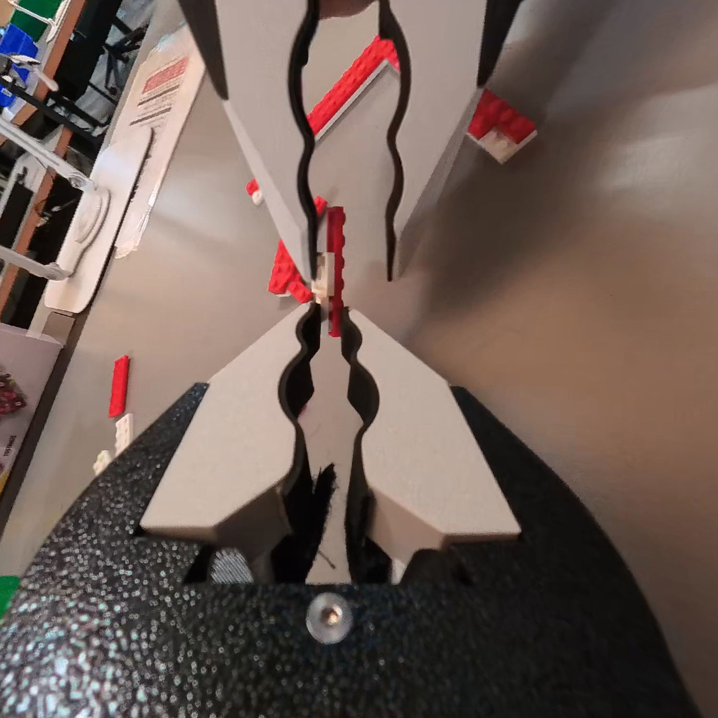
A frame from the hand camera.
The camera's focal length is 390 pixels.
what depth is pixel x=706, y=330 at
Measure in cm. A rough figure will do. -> ~12 cm
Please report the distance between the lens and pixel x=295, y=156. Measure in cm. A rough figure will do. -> ~12 cm
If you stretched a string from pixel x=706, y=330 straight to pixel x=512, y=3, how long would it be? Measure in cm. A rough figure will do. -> ~10 cm
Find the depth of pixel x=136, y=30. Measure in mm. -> ~3421 mm
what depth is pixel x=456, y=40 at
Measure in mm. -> ~103 mm
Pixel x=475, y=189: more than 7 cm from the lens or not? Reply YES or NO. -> YES
